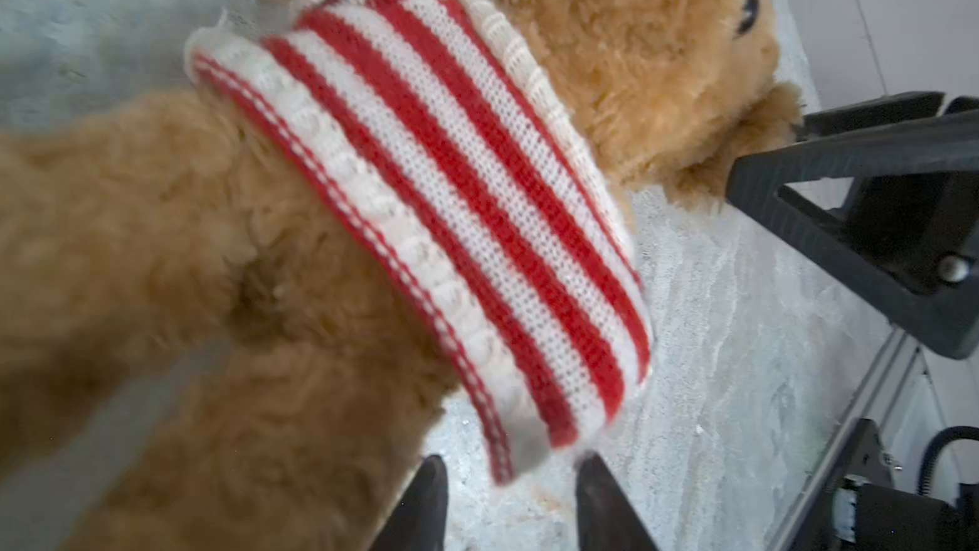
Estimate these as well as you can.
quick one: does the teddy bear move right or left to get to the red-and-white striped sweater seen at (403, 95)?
Right
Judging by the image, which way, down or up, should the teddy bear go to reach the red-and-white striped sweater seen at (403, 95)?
Up
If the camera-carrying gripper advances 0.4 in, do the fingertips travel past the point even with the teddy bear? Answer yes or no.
No
